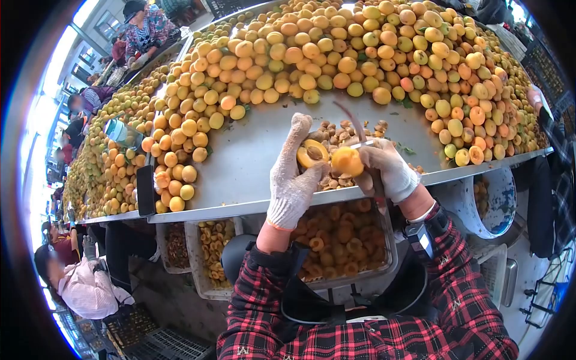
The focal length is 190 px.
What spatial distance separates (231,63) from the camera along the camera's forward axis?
0.44 metres

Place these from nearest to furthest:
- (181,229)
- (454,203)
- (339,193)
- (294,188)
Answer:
1. (294,188)
2. (339,193)
3. (454,203)
4. (181,229)

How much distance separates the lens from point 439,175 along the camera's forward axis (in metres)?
0.35

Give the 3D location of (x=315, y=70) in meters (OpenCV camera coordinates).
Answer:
(0.029, -0.317, 0.446)

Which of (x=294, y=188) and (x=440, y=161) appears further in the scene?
(x=440, y=161)

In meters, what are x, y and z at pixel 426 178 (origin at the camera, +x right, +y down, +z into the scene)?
(0.266, -0.012, 0.338)

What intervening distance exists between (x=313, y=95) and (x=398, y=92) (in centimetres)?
24.1

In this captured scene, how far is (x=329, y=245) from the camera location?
560 millimetres

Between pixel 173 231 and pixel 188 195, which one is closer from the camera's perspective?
pixel 188 195

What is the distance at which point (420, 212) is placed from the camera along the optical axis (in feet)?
0.81

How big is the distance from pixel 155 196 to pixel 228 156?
29.2 centimetres

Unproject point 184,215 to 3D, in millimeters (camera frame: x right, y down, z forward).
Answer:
(-314, 83, 407)

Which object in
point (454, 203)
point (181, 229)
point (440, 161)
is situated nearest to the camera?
point (440, 161)

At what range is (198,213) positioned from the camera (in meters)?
0.41

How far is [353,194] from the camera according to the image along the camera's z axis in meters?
0.35

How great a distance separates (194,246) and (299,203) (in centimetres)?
80.9

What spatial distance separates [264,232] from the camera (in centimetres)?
28.2

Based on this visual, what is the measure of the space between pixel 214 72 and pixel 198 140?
228mm

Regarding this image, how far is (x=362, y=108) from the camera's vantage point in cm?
45.9

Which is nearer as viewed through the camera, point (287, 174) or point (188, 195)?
point (287, 174)

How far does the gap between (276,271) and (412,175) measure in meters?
0.27

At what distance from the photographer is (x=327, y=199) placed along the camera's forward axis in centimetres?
36.5

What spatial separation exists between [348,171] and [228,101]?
400 millimetres
